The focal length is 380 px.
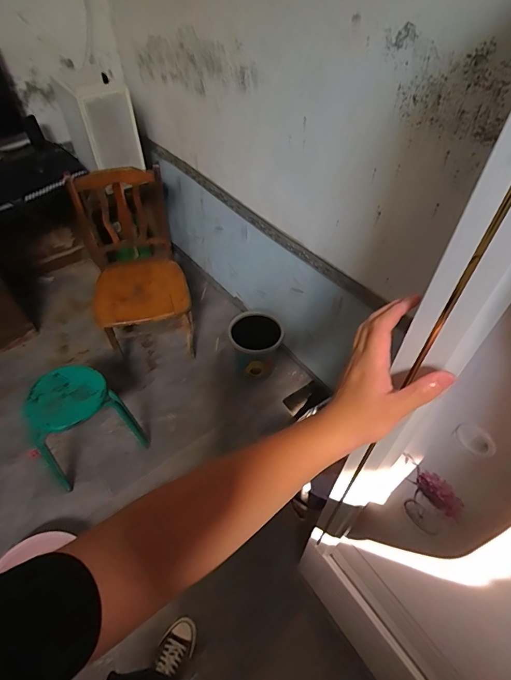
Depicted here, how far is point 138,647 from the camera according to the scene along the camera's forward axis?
1192 millimetres

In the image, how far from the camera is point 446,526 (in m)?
0.532

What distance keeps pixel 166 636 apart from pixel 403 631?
74.6cm

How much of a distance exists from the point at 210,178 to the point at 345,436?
1687 mm

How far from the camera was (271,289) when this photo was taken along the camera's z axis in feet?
5.922

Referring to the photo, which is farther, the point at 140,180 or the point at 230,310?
the point at 230,310

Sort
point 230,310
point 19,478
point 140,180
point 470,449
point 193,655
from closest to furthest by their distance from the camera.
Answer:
1. point 470,449
2. point 193,655
3. point 19,478
4. point 140,180
5. point 230,310

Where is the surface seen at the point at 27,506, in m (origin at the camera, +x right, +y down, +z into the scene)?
(-0.918, 0.673, 1.529)

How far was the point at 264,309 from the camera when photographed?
186.0cm

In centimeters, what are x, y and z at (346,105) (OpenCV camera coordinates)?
(26.4, -68.3, 110.3)

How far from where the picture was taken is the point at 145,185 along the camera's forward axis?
1756 millimetres

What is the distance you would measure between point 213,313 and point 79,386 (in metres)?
0.901

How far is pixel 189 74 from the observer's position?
60.64 inches

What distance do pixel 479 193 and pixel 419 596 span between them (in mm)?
991

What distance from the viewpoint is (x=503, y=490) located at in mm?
416

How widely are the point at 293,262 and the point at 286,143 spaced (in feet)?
1.533

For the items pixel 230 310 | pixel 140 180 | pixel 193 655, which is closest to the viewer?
pixel 193 655

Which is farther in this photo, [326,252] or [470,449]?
[326,252]

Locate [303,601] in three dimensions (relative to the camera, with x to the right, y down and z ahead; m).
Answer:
(0.160, 0.871, 1.265)

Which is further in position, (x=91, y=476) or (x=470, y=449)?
(x=91, y=476)

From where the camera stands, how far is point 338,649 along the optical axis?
46.84 inches

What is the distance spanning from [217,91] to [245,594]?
72.65 inches

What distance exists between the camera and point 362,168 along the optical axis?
3.724 ft
